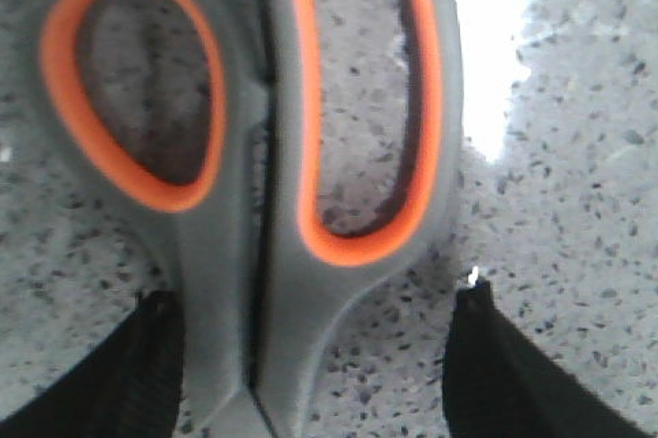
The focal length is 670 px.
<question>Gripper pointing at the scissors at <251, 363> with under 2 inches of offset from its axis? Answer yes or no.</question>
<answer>yes</answer>
